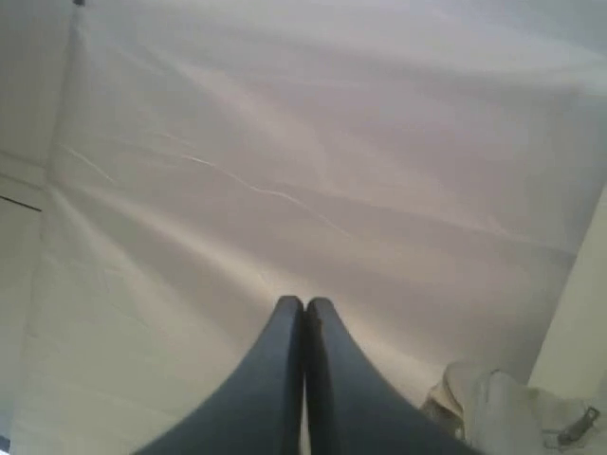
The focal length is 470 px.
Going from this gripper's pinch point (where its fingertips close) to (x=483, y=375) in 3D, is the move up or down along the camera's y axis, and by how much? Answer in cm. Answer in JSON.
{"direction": "down", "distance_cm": 9.9}

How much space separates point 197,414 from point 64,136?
0.887 metres

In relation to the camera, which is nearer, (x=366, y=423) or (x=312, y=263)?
(x=366, y=423)

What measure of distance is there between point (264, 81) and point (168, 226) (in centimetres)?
29.9

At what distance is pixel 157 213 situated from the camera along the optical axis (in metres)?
0.818

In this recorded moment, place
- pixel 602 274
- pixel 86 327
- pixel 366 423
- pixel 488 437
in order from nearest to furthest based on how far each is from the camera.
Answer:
pixel 366 423 → pixel 488 437 → pixel 602 274 → pixel 86 327

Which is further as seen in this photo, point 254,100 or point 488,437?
point 254,100

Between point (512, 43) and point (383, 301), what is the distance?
1.475 feet

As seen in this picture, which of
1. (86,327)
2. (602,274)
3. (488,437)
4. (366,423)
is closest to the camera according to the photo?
(366,423)

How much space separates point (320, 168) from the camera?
76.8cm

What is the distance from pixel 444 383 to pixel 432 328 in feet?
1.265

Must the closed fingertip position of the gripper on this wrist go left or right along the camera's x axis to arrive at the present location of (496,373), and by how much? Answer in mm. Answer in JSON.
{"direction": "right", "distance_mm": 151}

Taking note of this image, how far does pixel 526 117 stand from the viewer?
2.405 feet

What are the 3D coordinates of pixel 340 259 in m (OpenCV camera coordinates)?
(0.064, 0.086, 0.774)

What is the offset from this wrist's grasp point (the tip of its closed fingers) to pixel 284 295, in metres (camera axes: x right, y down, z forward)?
(-0.030, 0.117, 0.673)

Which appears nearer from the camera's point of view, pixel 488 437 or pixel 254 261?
pixel 488 437

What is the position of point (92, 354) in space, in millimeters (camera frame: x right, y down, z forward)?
(-379, 265, 853)

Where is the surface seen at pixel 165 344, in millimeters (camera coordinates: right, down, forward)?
(-239, 240, 821)

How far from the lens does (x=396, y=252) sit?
76.3 cm

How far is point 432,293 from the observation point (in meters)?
0.759

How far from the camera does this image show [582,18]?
69.7 cm

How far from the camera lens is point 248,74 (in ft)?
2.540

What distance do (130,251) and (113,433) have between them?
327 millimetres

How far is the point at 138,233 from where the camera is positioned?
2.718 ft

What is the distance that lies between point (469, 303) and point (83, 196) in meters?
0.688

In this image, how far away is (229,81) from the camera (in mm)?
780

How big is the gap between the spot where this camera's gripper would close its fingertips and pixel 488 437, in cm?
23.6
